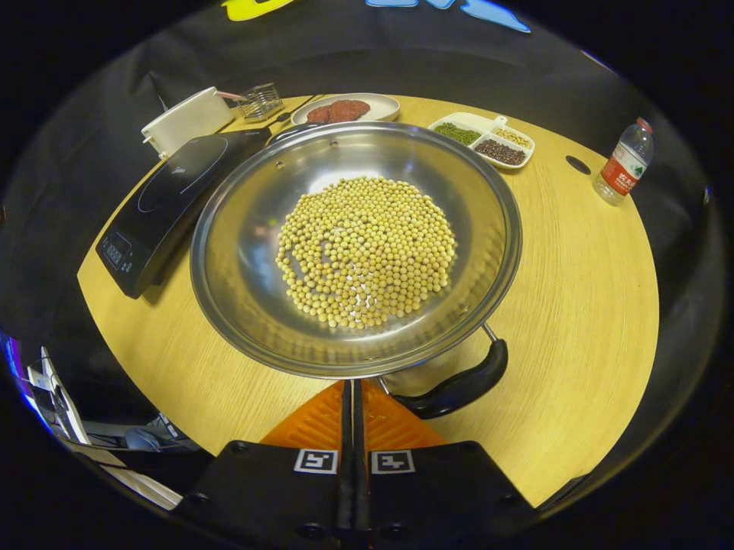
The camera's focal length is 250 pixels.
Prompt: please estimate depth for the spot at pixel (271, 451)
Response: 6.0 cm

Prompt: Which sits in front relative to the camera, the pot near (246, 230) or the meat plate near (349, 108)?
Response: the pot

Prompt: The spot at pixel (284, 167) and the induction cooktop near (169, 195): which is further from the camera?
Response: the induction cooktop near (169, 195)

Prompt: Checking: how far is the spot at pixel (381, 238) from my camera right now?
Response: 21.3 cm

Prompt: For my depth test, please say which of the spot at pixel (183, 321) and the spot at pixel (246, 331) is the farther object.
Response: the spot at pixel (183, 321)

